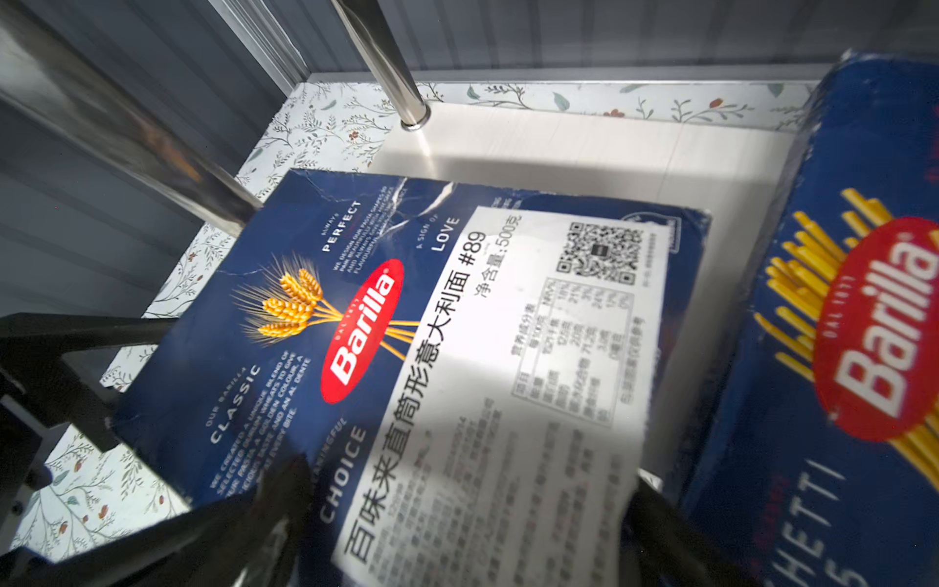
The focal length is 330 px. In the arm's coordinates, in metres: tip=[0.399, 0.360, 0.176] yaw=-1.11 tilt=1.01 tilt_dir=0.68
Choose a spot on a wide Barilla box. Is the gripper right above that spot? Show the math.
Wide Barilla box: pixel (356, 330)
Spot straight below the gripper: (448, 473)
Gap right in the image ~ -0.029 m
Gap up in the image ~ 0.041 m
Image right, in the arm's axes = (cos(yaw), sin(yaw)) = (cos(-1.11), sin(-1.11)) = (0.445, -0.896)
Image up, in the arm's axes = (-sin(yaw), cos(yaw)) = (0.896, 0.445)
Move = gap right * image right + gap up * image up = -0.029 * (0.445, -0.896) + 0.041 * (0.896, 0.445) = (0.024, 0.044) m
Target = tip + move = (0.399, 0.360) + (0.024, 0.044) = (0.423, 0.404) m
Length of the move = sqrt(0.024**2 + 0.044**2) = 0.050 m
Lined up (within 0.02 m)? 0.050 >= 0.02, so no
